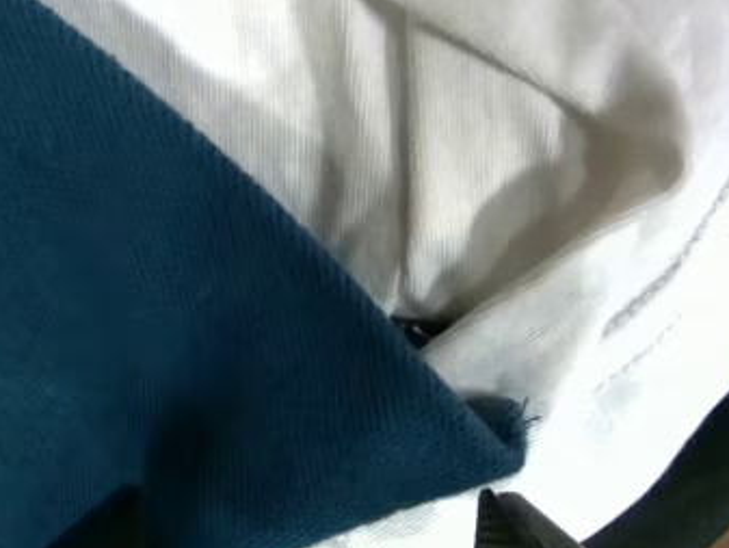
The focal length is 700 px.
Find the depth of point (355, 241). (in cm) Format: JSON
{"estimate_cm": 9.5}
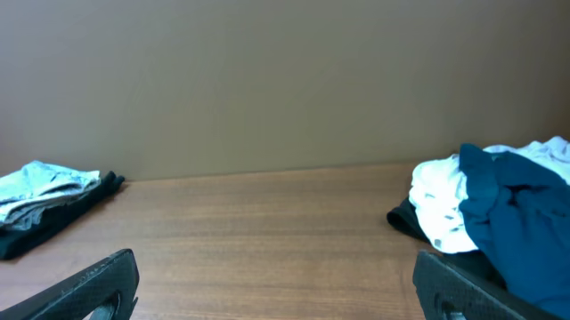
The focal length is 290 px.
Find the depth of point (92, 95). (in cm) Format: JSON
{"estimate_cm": 63.7}
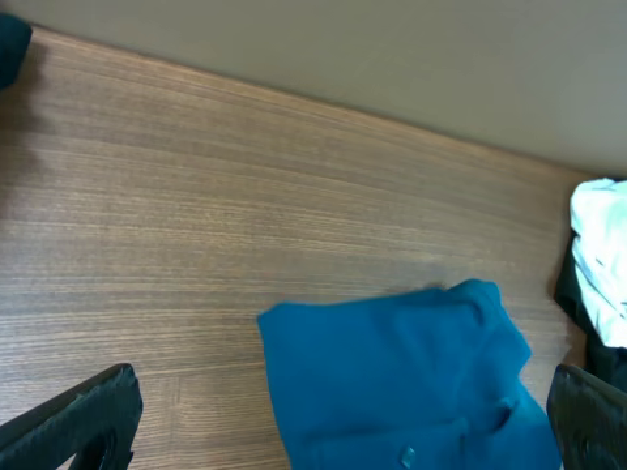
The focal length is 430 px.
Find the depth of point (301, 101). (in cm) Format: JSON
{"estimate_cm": 45.8}
